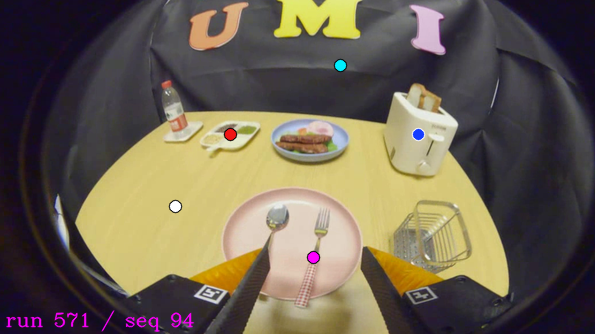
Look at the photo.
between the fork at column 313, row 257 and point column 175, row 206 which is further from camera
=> Point column 175, row 206.
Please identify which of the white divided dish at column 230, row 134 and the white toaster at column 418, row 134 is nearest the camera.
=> The white toaster.
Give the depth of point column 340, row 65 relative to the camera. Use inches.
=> 23.9 inches.
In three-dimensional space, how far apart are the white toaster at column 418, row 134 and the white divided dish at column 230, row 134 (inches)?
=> 18.7 inches.
